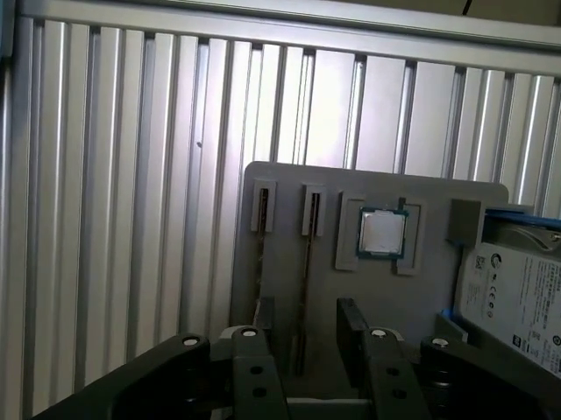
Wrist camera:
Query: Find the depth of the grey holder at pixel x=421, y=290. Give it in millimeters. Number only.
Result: 272
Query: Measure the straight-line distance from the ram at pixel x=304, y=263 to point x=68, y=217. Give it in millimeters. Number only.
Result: 187
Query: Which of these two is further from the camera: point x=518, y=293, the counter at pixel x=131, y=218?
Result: counter at pixel x=131, y=218
